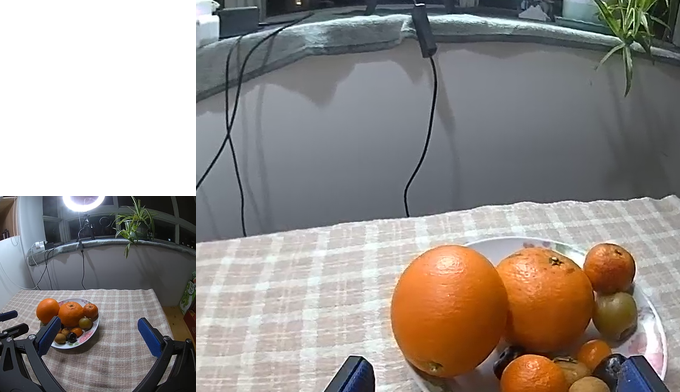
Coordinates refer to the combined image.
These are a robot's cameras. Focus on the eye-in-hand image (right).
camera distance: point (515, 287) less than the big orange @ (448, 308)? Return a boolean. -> false
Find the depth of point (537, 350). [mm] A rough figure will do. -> 210mm
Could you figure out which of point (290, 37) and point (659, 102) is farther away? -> point (659, 102)
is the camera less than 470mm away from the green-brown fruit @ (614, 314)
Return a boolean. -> true
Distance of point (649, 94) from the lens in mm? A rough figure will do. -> 518mm
